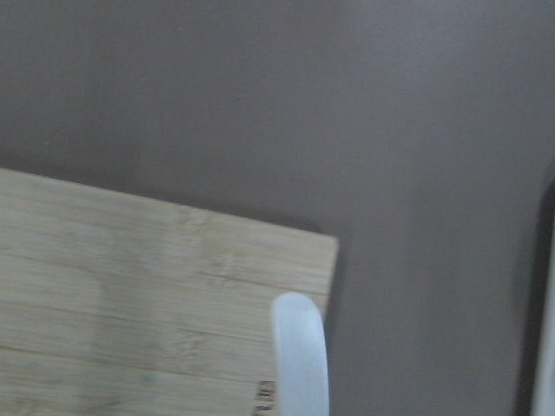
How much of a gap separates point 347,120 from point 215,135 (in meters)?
0.09

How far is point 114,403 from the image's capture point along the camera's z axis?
27.1cm

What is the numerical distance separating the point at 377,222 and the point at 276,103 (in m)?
0.11

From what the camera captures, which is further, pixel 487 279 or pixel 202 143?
pixel 487 279

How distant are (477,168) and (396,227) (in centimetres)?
7.4

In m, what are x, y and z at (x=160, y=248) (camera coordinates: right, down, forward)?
(-0.070, 0.024, 0.276)

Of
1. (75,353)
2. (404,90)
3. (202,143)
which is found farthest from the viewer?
(404,90)

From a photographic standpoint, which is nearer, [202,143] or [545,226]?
[202,143]

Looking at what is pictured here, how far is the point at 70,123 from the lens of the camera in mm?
287

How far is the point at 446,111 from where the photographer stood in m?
0.33

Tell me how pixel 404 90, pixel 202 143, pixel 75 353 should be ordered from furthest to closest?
pixel 404 90 > pixel 202 143 > pixel 75 353

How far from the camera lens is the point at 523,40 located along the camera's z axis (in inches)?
13.42

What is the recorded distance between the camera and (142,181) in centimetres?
29.6

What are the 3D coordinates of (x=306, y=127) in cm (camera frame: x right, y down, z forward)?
(2.0, -5.7, 32.6)

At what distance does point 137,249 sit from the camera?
0.899 feet

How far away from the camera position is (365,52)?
1.107 feet

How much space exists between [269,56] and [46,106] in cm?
15.0

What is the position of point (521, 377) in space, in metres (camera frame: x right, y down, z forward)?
(0.177, 0.123, 0.340)

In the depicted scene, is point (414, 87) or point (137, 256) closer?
point (137, 256)

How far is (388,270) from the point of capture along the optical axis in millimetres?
321

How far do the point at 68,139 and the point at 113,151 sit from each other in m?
0.03

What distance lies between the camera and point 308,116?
327 millimetres

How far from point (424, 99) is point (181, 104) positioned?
6.76 inches
